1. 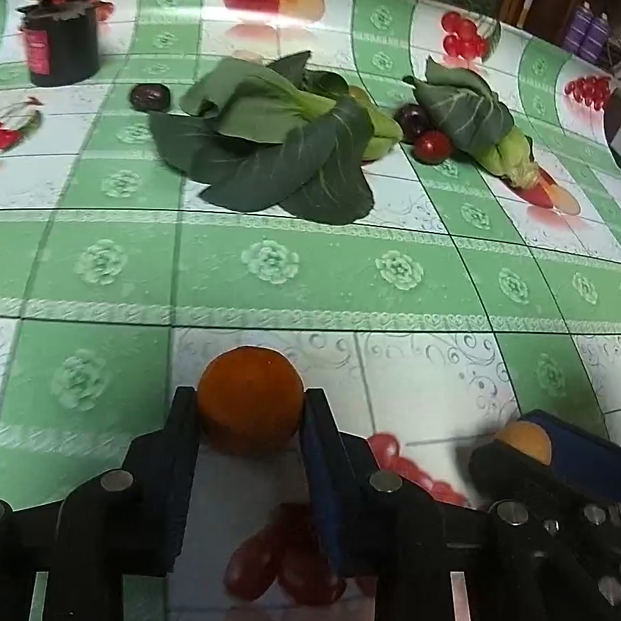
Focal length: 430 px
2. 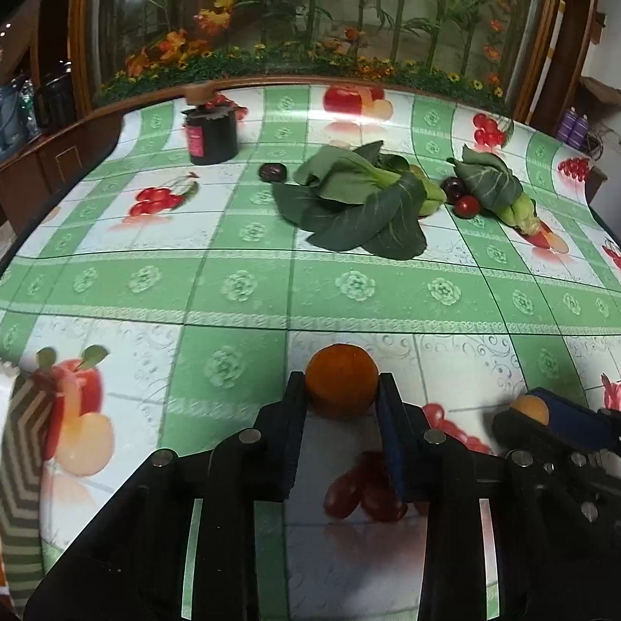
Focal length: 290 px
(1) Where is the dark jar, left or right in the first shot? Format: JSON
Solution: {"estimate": "left"}
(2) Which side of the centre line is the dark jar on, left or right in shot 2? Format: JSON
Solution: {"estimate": "left"}
